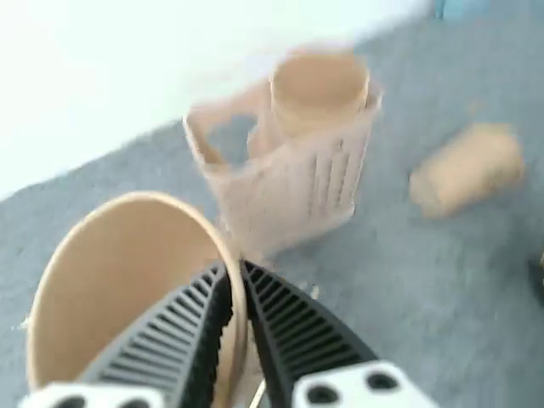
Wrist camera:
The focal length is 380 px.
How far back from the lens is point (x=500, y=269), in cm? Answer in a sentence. The estimated depth of point (x=500, y=269) from the camera is 36.8cm.
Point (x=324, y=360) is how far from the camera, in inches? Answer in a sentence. The camera is separated from point (x=324, y=360) by 3.4in.
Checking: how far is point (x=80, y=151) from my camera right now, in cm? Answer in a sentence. The camera sees point (x=80, y=151) at a depth of 49.7cm.
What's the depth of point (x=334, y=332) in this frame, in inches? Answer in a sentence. Point (x=334, y=332) is at a depth of 3.6in.
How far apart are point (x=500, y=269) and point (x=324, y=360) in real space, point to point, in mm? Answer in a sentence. Taking depth into account, point (x=500, y=269) and point (x=324, y=360) are 352mm apart.
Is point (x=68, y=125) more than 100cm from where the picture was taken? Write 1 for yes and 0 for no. 0
